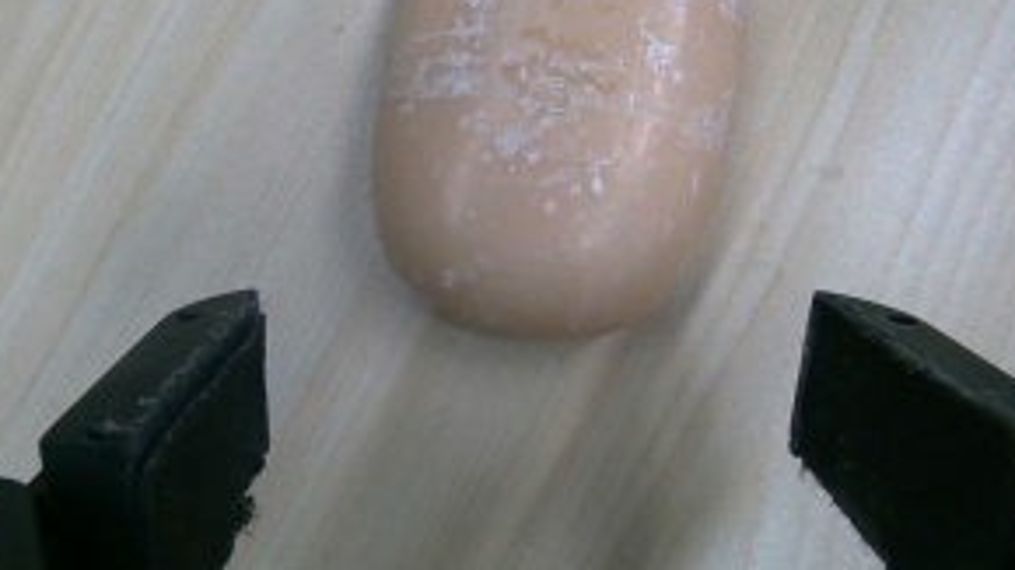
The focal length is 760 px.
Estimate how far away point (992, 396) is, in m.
0.068
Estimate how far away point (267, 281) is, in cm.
14.2
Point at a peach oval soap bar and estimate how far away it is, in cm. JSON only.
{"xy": [565, 47], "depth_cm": 11.7}
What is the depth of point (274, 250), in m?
0.142
